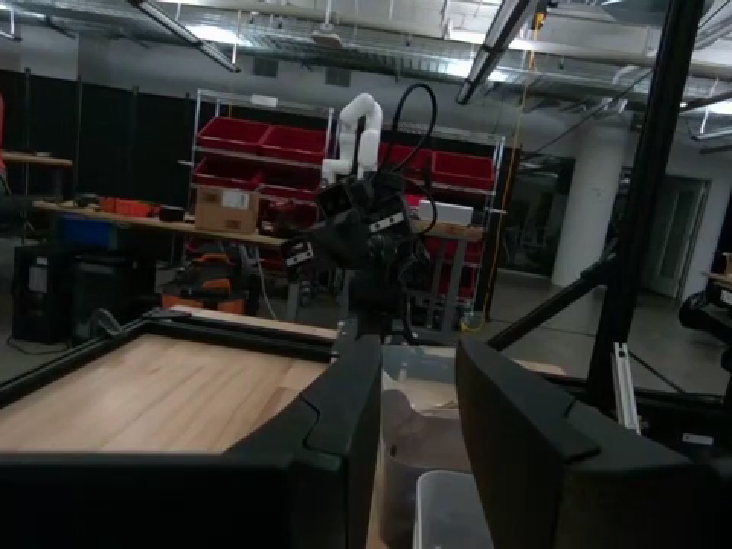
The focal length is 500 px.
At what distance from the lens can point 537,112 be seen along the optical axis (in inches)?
195.03

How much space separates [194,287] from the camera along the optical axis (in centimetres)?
272.3

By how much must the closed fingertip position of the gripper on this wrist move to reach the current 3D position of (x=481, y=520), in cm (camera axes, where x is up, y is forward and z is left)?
(-16.7, 26.0, -7.4)

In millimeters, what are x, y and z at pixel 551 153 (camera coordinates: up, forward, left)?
(1232, 4964, -1886)

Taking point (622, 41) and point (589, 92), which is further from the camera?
point (589, 92)

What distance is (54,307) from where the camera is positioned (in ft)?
9.190

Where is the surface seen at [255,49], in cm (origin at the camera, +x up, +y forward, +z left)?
(221.9, 490.7, 108.9)

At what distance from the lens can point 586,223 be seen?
4.962m

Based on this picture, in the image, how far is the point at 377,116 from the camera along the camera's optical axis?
2651mm

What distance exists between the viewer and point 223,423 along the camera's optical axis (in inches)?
21.90

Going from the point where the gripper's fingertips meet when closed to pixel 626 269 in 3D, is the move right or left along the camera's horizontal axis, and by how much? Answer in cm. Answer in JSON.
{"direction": "right", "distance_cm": 36.9}

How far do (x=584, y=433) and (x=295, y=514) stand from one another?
0.044 meters

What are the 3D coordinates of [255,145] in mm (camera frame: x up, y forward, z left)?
(967, 3743, 829)

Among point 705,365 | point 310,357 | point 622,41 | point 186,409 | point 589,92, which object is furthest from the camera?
point 589,92

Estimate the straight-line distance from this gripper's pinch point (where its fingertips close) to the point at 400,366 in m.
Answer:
0.668

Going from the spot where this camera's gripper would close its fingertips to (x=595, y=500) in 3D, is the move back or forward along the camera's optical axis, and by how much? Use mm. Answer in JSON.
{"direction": "back", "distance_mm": 56}

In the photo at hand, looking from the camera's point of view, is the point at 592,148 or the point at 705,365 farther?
the point at 592,148

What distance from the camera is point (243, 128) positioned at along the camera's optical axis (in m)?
3.934

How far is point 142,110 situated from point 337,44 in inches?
73.82

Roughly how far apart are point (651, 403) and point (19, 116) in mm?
5475

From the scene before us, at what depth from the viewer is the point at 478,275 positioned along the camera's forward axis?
148.27 inches

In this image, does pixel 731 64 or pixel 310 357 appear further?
pixel 731 64

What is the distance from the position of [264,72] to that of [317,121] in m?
0.868

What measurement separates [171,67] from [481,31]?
9.980ft

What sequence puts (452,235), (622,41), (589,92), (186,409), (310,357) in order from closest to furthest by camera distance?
(186,409)
(310,357)
(452,235)
(622,41)
(589,92)

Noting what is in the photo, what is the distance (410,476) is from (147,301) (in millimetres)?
2845

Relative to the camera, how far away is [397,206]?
0.606 metres
